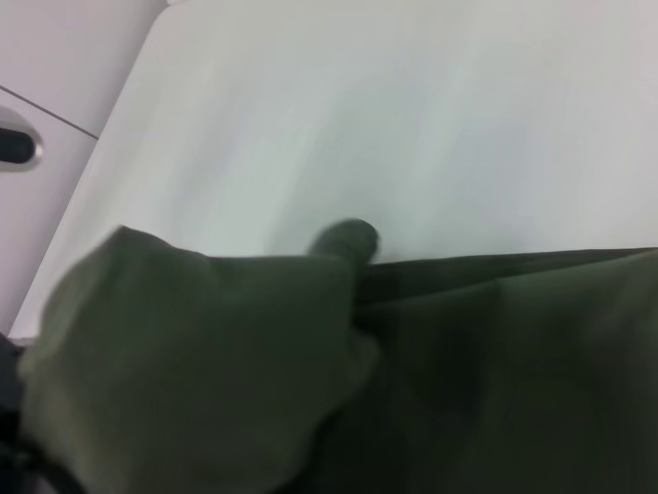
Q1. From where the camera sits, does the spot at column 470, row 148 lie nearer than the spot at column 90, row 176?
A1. yes

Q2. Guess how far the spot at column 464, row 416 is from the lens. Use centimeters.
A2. around 29.3 centimetres

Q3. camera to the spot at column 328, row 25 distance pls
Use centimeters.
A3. around 53.8 centimetres

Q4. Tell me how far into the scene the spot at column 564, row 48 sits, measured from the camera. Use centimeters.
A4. around 35.2 centimetres

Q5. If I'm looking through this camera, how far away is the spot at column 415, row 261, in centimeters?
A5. around 36.0 centimetres

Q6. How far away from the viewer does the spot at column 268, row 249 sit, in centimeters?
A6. around 47.8 centimetres

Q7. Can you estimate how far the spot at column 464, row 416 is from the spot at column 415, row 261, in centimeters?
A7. around 9.9 centimetres

